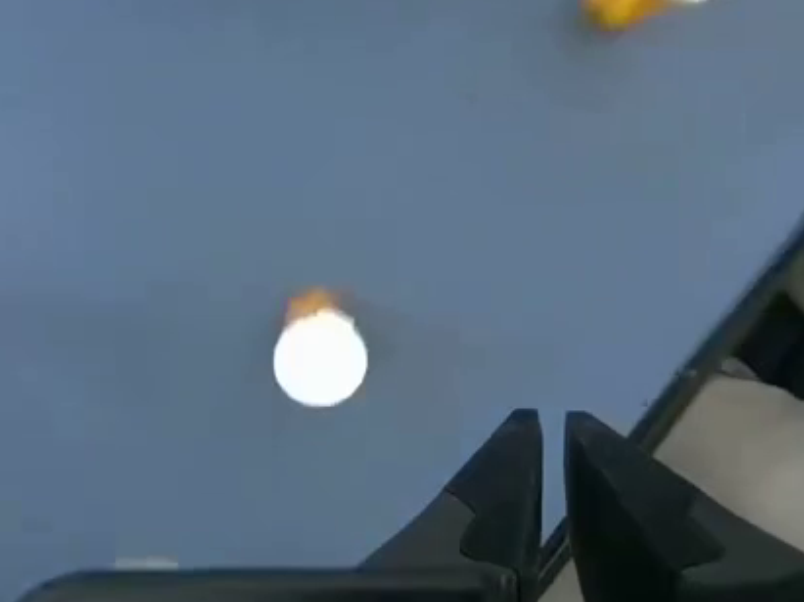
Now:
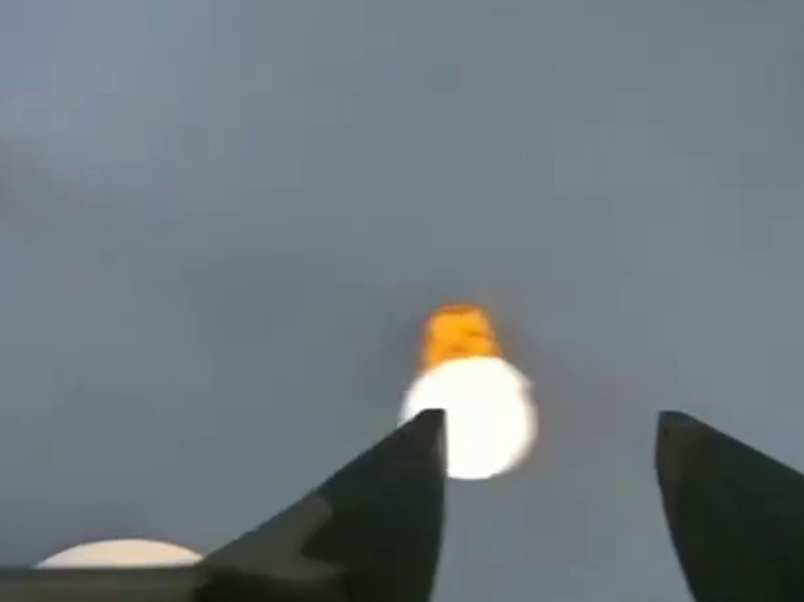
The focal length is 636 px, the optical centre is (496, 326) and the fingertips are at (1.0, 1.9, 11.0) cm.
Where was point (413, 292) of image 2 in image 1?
[261, 290]
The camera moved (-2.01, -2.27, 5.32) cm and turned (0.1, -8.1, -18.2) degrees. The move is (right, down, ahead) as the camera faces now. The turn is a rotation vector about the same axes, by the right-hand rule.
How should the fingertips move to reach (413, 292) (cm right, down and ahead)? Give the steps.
In image 1: (261, 290)
Lens distortion: small
With the camera's turn undone = (261, 290) rotated by (-0.1, 8.1, 18.2) degrees = (379, 237)
Shift in y = 237 - 292 = -55 px
Pixels from centre = 237 - 326 = -89 px
Depth = (focal length * move down - pixels from centre * move ahead) / shift = (636 * (-2.27) - (-89) * 5.32) / (-55) = (-1443.72 - (-473.48)) / (-55) = -970.24 / (-55) = 17.6 cm
Right of the camera = (x - centre x) * depth / focal length = (413 - 496) * 17.6 / 636 = -2.3 cm
Down from the camera = (y - centre y) * depth / focal length = (292 - 326) * 17.6 / 636 = -0.9 cm
From the fingertips = (right, down, depth) - fingertips = (-2.3, -0.9, 17.6) - (1.0, 1.9, 11.0) = (-3.3, -2.8, 6.6) cm
Between the fingers? no
